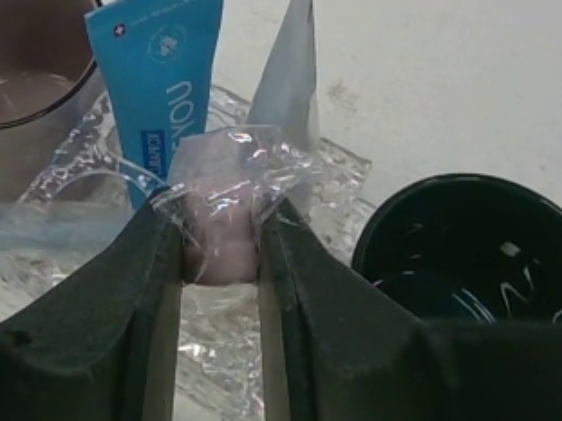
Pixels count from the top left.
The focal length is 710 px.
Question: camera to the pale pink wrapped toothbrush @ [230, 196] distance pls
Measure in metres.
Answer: 0.132 m or so.

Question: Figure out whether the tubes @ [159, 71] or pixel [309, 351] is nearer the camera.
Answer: That's pixel [309, 351].

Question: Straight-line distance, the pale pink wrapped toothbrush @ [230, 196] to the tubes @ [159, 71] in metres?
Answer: roughly 0.104 m

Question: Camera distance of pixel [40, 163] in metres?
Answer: Close to 0.267 m.

